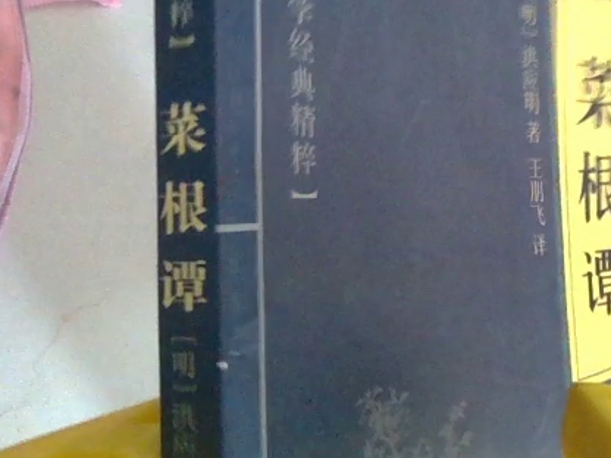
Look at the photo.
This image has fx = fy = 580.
> Suppose two grippers wait at opposite side edges of the image. Which one, right or left, has the longer reach to the dark blue book at (419, 93)?
left
> Suppose a half-photo thumbnail must include the dark blue book at (419, 93). Which half, left or right, should it show?
right
